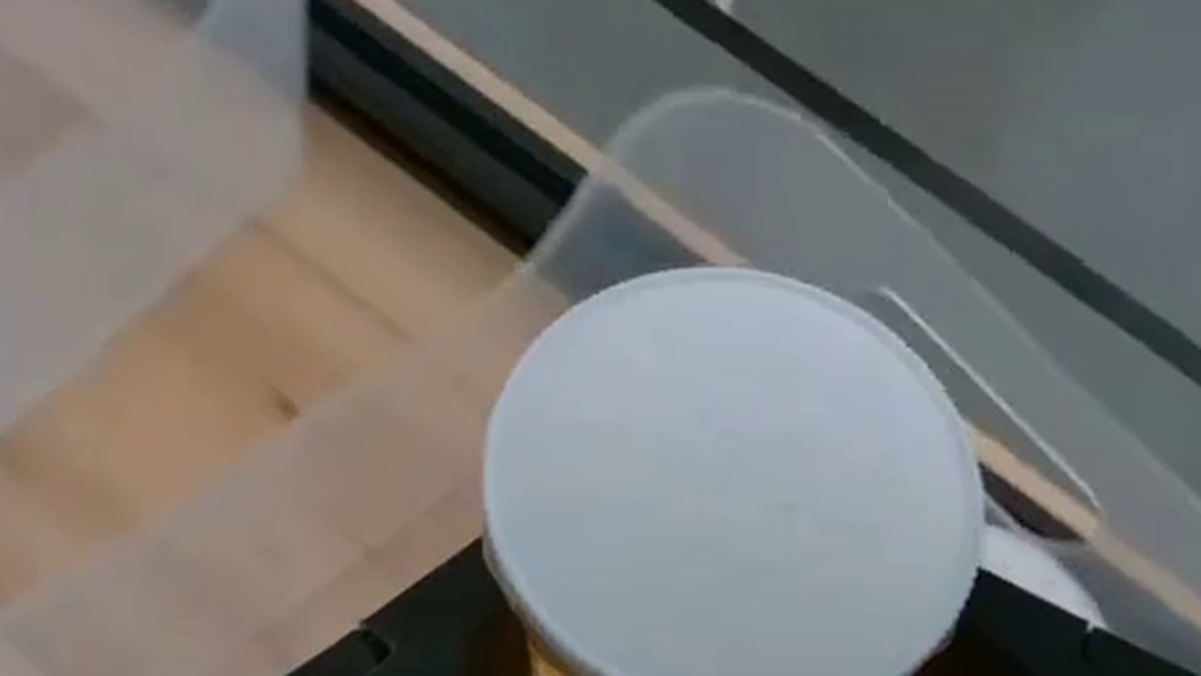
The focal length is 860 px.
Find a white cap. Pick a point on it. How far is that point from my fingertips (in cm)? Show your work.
Where the fingertips would meet: pixel (709, 553), depth ≈ 10.9 cm
White cap: pixel (733, 497), depth ≈ 7.6 cm
Forward = object depth - fingertip depth = 7.6 - 10.9 = -3.3 cm
Right of the fingertips ≈ -0.1 cm
Down from the fingertips ≈ -1.0 cm
Straight-line distance = sqrt(forward^2 + right^2 + down^2) = sqrt((-3.3)^2 + (-0.1)^2 + (-1.0)^2) = 3.4 cm
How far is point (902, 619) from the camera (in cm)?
7.2
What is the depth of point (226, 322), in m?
0.191
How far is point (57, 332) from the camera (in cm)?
18.3
